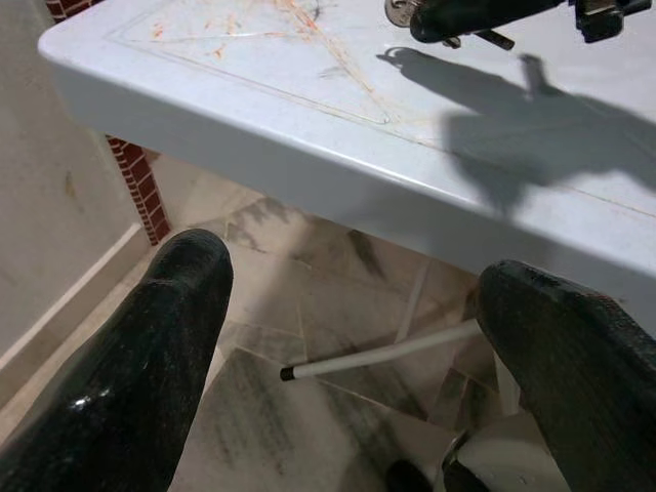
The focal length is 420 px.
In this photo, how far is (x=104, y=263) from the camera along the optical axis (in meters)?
0.87

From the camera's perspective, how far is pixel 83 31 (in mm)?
229

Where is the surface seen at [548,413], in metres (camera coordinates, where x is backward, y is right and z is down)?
(-0.076, 0.041, 0.031)

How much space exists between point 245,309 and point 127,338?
876 mm

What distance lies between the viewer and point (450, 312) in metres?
0.94

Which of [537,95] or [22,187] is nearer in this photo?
[537,95]

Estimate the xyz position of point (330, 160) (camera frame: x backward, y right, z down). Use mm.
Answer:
(-185, 1, -39)

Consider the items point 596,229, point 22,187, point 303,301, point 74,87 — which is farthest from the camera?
point 303,301

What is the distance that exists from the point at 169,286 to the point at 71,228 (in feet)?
2.78

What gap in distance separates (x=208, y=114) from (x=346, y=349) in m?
0.75

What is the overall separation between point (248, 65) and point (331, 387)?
28.82 inches

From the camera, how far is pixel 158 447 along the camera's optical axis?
0.209 feet

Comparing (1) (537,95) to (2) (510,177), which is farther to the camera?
(1) (537,95)

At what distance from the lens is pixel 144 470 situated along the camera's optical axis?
0.06 m

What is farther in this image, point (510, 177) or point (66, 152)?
point (66, 152)

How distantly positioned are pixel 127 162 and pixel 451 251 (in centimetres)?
78.1

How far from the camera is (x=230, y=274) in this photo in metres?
0.10

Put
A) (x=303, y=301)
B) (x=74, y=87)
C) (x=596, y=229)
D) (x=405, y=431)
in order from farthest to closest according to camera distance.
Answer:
(x=303, y=301), (x=405, y=431), (x=74, y=87), (x=596, y=229)

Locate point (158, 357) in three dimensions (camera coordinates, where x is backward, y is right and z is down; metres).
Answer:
(-0.062, -0.025, 0.016)

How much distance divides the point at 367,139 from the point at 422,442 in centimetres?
77.2

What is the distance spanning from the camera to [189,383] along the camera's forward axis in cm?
7.4

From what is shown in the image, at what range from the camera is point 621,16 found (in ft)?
0.51

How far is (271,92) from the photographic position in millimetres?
210
